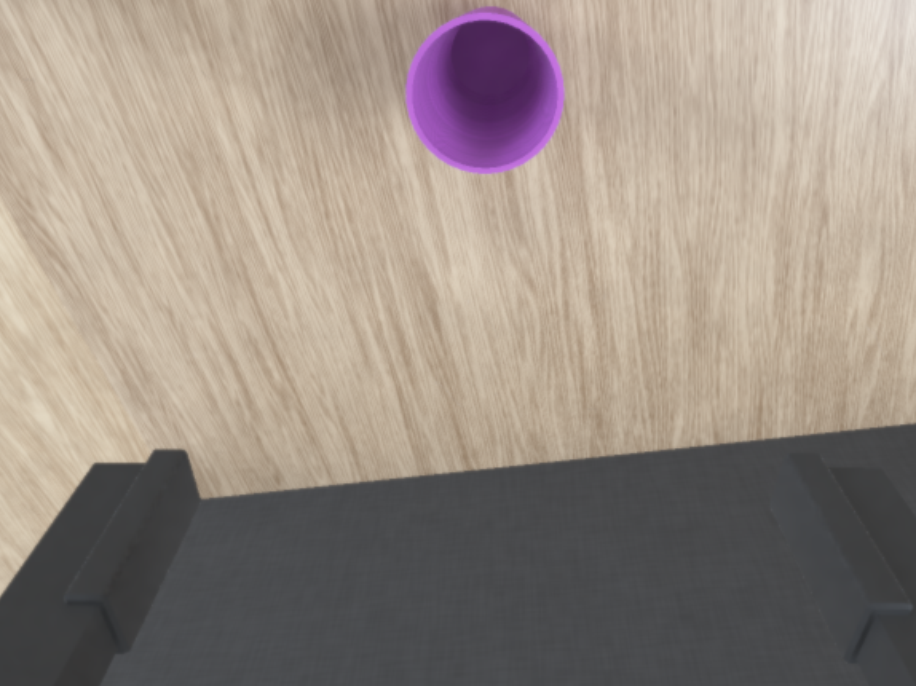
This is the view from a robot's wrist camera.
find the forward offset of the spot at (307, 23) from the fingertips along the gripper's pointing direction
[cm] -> About 35.6 cm, forward only.
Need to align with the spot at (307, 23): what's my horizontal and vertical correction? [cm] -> Shift it 10.6 cm to the left and 2.0 cm up.
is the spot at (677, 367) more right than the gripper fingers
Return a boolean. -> True
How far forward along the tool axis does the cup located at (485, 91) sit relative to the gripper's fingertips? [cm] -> I'd say 34.9 cm.
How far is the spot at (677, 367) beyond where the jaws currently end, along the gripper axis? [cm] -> About 35.3 cm along the axis.
